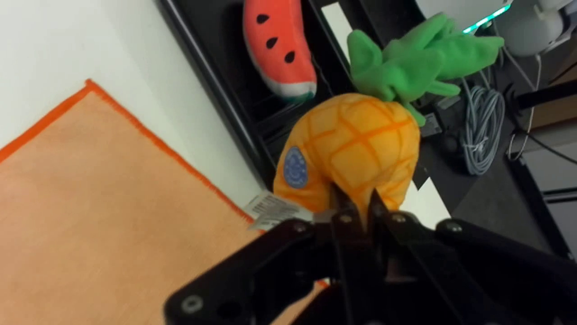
Measured from the camera, the spot at <299, 166> is 7 inches away.
The distance from the camera to the spot at <166, 162> minus the distance to the pineapple plushie @ <356, 144> comes out to 4 inches.
The spot at <338, 87> lies at roughly 14 inches from the camera.
The distance between the lens and the spot at <528, 118> is 28 inches.
Between the spot at <246, 247> and the spot at <42, 82>, the nearer to the camera turns out to be the spot at <246, 247>.
Straight-line distance, the spot at <246, 247> to the spot at <528, 118>: 32 inches.
The spot at <68, 279> lies at roughly 8 inches from the camera.
